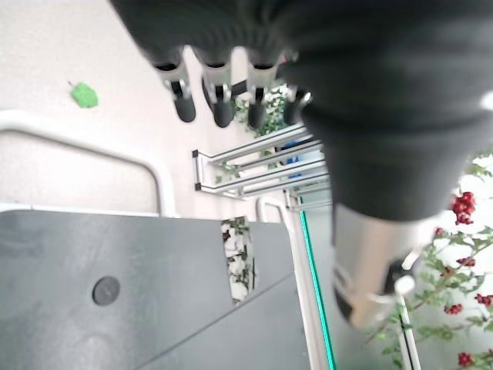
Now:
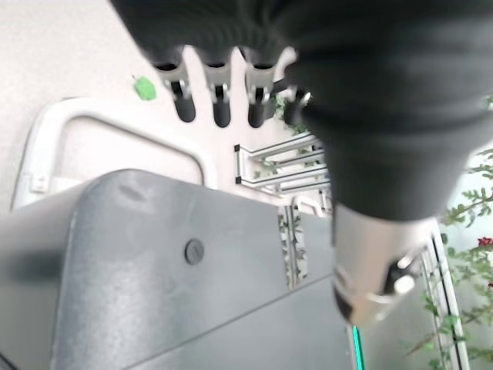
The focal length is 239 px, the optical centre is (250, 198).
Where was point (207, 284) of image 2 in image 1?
[126, 323]
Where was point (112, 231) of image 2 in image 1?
out of view
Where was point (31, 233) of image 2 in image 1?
out of view
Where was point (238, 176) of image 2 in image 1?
[197, 183]
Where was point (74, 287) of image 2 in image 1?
out of view
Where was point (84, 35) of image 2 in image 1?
[9, 41]
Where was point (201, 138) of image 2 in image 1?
[153, 145]
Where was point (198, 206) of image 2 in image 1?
[113, 239]
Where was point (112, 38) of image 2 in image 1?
[42, 42]
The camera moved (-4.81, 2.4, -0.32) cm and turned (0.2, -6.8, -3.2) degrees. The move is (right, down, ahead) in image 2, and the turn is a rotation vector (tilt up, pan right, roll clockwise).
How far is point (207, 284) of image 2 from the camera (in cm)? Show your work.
In image 1: (126, 323)
Lens distortion: small
Corrected for the turn = (126, 323) rotated by (-0.2, 6.8, 3.2) degrees = (154, 311)
Parallax in x = 154 - 207 = -53 px
Pixels from centre = 154 - 250 = -96 px
Depth = (focal length · move right - pixels from centre · move ahead) / parallax = (239 · (-4.81) - (-96) · (-0.32)) / (-53) = (-1149.59 - 30.72) / (-53) = -1180.31 / (-53) = 22.3 cm
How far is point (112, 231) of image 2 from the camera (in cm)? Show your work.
In image 1: out of view, so can't triangulate
Estimated depth ≈ 16.5 cm
